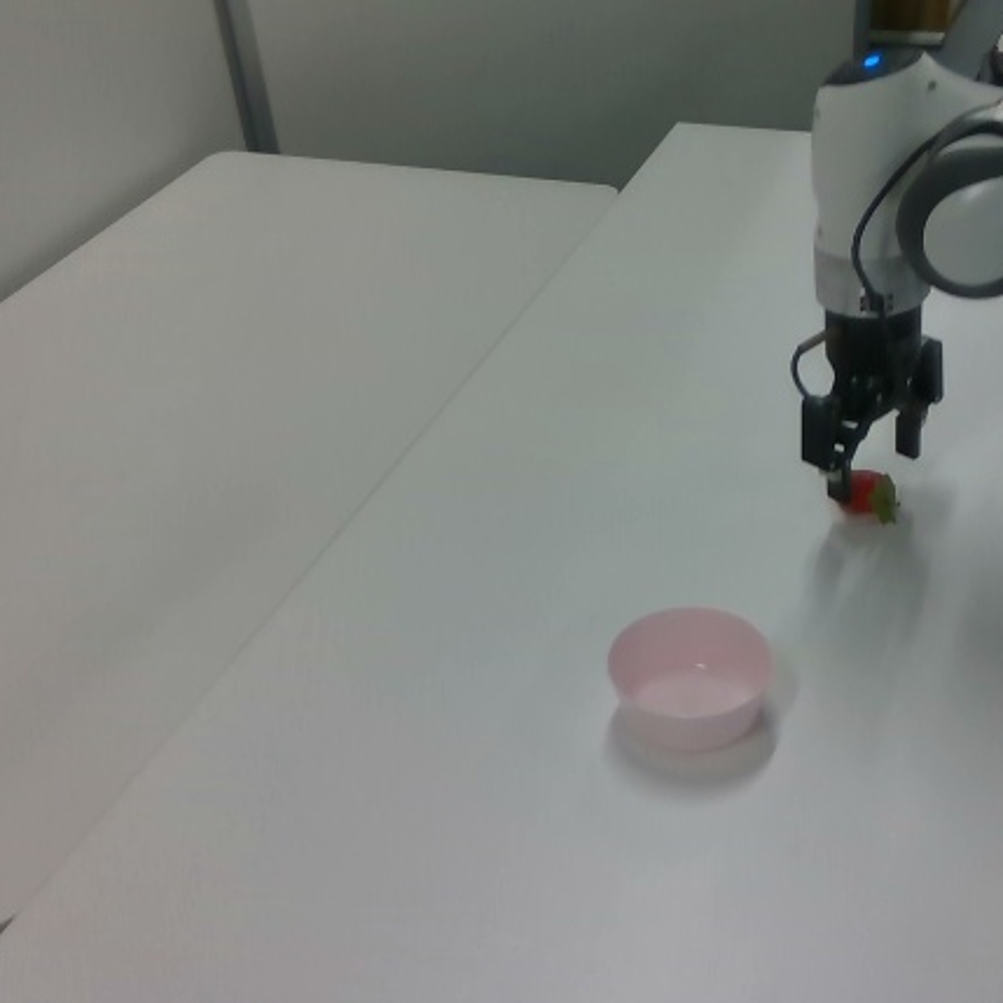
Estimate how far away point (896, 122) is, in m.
0.984
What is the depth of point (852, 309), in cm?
106.8
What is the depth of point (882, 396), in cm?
112.6
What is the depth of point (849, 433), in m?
1.135
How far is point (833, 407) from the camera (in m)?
1.102
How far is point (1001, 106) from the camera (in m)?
0.979
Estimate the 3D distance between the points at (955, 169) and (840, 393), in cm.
24.3
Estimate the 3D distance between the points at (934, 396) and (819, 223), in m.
0.209
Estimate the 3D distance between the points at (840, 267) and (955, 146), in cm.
14.0
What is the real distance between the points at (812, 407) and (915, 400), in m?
0.105
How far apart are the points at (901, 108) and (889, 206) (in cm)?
7.0
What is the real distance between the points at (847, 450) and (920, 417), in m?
0.090
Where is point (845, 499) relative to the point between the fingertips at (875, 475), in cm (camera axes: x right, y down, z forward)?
-3.1, 2.0, -3.1
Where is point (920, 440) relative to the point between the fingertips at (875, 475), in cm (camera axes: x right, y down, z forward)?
3.8, -3.0, 0.5
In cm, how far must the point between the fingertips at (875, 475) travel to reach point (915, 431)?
5.0
